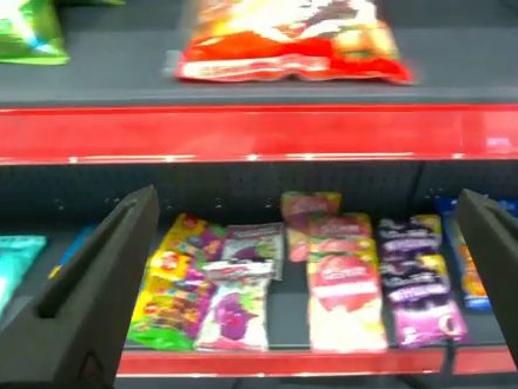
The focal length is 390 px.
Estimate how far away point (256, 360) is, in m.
0.581
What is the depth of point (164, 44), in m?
0.354
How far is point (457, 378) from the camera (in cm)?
93.8
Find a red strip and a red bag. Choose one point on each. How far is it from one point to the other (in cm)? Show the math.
Red strip: at (144, 363), depth ≈ 58.1 cm
Red bag: at (261, 39), depth ≈ 29.1 cm
Gap in the image plane ≈ 39.6 cm
Depth gap = 58.1 - 29.1 = 29.0 cm
Total distance = sqrt(gap in the image plane^2 + depth gap^2) = sqrt(39.6^2 + 29.0^2) = 49.1 cm
